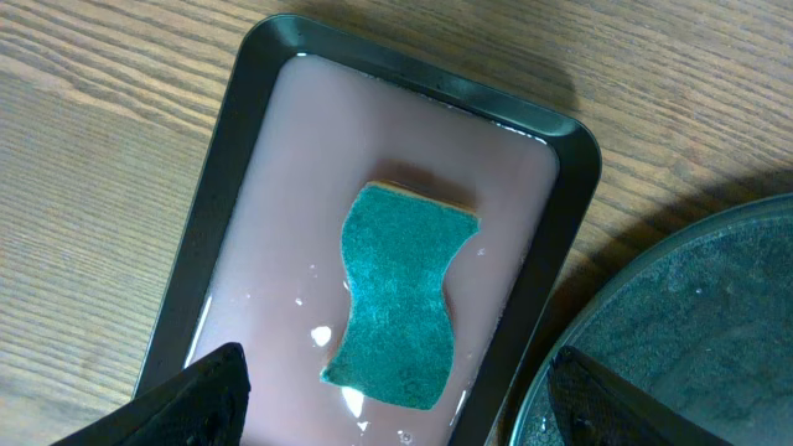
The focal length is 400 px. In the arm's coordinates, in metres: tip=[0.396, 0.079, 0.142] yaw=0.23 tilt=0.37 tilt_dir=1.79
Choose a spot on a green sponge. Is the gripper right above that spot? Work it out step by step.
Green sponge: pixel (405, 231)
Spot straight below the gripper: (396, 268)
Gap right in the picture ≈ 0.005 m
Gap up in the picture ≈ 0.019 m
Picture right, in the arm's axes = (cos(yaw), sin(yaw)) = (cos(0.23), sin(0.23)) = (0.974, 0.228)
Picture up, in the arm's axes = (-sin(yaw), cos(yaw)) = (-0.228, 0.974)
Move = gap right × picture right + gap up × picture up = 0.005 × (0.974, 0.228) + 0.019 × (-0.228, 0.974) = (0.001, 0.020) m
New position = tip + move = (0.396, 0.079) + (0.001, 0.020) = (0.397, 0.099) m
Length of the move = √(0.001² + 0.020²) = 0.02002 m
Lined up (within 0.02 m)? 0.02002 ≥ 0.02, so no
